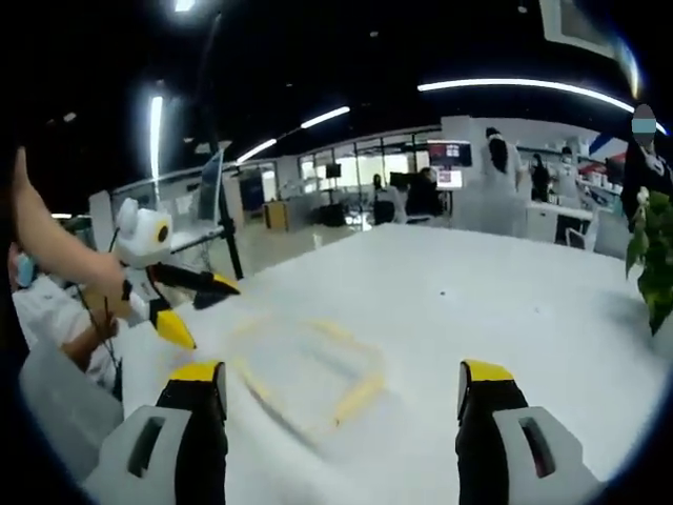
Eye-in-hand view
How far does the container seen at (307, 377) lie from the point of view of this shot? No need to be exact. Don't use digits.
Twenty-six centimetres
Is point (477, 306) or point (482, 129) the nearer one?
Point (477, 306)
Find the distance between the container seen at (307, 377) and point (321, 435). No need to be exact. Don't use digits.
Nine centimetres
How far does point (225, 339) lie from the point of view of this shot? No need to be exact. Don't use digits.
Thirty-five centimetres
